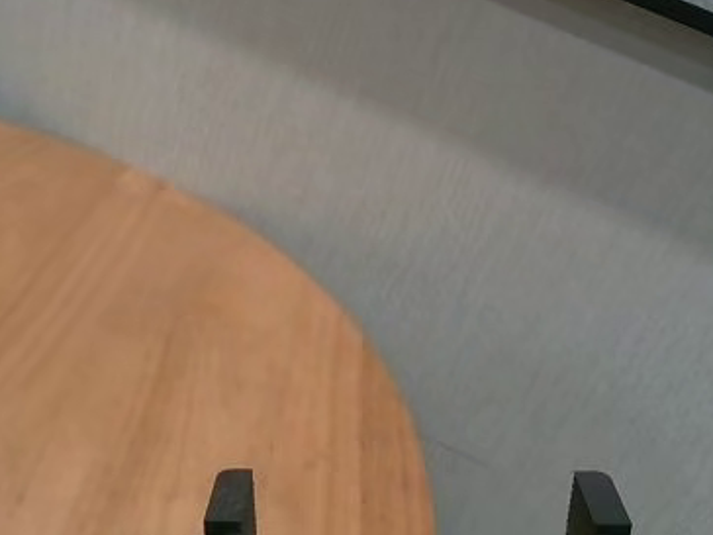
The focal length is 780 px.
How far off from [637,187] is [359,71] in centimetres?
20.0

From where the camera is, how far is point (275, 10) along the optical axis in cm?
52.8

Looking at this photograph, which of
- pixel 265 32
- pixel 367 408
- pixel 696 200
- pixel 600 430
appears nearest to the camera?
pixel 367 408

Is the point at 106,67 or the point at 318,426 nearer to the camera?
the point at 318,426

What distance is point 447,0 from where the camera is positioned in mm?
496

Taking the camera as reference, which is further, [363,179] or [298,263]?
[298,263]

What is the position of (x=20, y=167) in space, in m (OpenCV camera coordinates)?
(-0.234, -0.070, 0.541)

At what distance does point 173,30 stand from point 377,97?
0.508 feet

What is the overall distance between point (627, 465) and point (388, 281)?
0.752 feet

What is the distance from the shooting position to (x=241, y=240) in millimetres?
556

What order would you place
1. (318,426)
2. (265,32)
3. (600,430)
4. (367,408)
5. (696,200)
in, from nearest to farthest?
(318,426) → (367,408) → (696,200) → (265,32) → (600,430)

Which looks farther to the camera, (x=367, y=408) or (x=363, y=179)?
(x=363, y=179)

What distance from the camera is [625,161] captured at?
500mm

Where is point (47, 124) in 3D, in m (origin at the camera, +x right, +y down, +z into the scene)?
(-0.242, -0.112, 0.610)

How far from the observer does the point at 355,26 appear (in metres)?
0.517

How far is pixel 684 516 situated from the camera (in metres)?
0.582

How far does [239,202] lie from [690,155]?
317mm

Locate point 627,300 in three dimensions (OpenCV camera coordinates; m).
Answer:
(0.188, 0.023, 0.534)

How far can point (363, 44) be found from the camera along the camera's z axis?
52.0 centimetres

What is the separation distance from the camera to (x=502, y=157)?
20.58 inches

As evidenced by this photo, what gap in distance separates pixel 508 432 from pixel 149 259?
0.302 m

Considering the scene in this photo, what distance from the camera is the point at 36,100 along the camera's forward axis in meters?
0.604

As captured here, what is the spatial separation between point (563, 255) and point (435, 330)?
111mm
